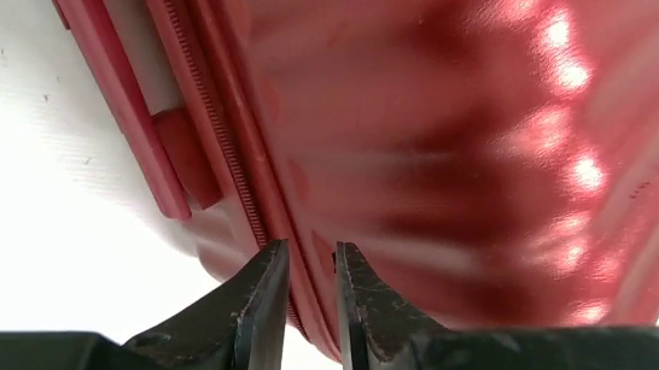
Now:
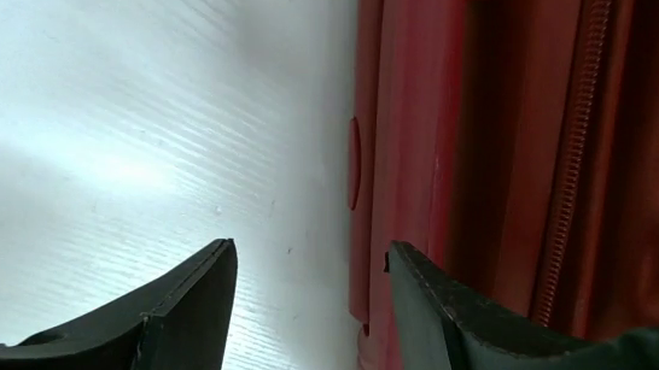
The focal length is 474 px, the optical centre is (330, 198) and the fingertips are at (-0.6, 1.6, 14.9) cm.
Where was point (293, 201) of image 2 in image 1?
[26, 47]
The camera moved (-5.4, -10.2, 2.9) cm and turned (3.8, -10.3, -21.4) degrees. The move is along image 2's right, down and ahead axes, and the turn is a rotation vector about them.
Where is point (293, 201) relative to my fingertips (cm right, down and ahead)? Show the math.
Same point in image 1: (26, 47)
Lens distortion: small
With the camera's turn undone = (26, 47) rotated by (-3.8, 10.3, 21.4) degrees = (199, 16)
Parallax in y = 16 − 201 = -185 px
Pixels from centre = 16 − 198 = -182 px
Depth = (focal length × move down − pixels from centre × move ahead) / parallax = (474 × (-10.2) − (-182) × 2.9) / (-185) = (-4834.8 − (-527.8)) / (-185) = -4307 / (-185) = 23.3 cm
Right of the camera = (x − centre x) × depth / focal length = (293 − 330) × 23.3 / 474 = -1.8 cm
Down from the camera = (y − centre y) × depth / focal length = (201 − 198) × 23.3 / 474 = 0.1 cm
Offset = (right, down, depth) − fingertips = (-1.8, 0.1, 23.3) − (-0.6, 1.6, 14.9) = (-1.2, -1.5, 8.4) cm
Between the fingers? no
